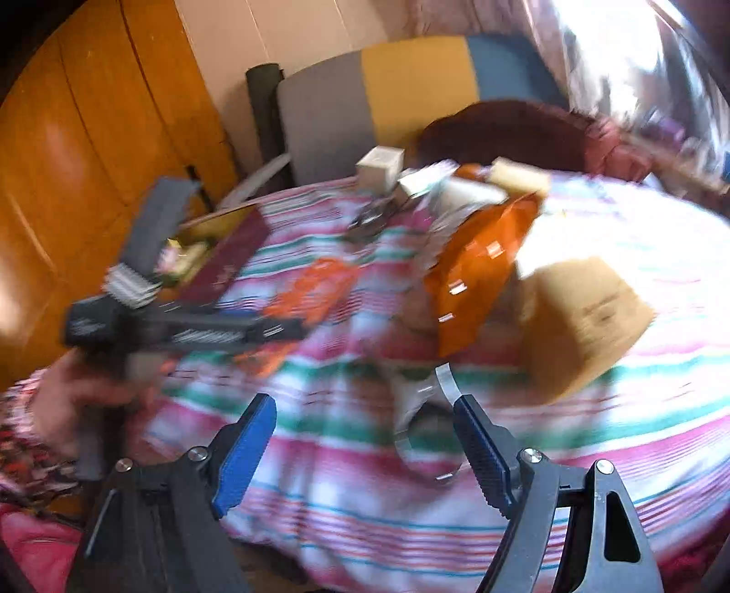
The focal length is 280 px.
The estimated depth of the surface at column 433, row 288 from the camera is 16.3 cm.
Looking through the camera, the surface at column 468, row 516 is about 11.7 cm away.
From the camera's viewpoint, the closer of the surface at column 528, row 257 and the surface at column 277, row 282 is the surface at column 528, row 257.
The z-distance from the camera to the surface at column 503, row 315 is 20.1 cm.
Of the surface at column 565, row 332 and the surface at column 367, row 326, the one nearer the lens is the surface at column 565, row 332.
